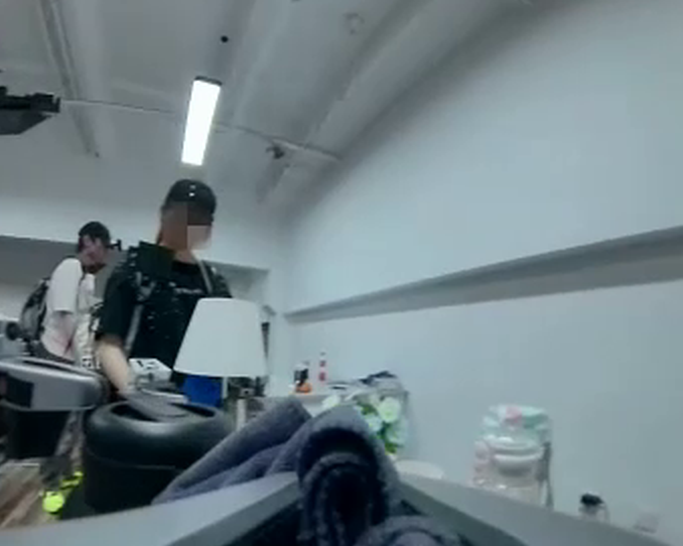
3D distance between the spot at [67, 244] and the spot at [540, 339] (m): 5.0
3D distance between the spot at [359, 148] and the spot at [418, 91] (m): 0.8
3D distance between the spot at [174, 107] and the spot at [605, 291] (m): 3.9
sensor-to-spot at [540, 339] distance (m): 1.3
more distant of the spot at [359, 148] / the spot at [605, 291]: spot at [359, 148]
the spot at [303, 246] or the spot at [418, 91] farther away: spot at [303, 246]
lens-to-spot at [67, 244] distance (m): 3.2
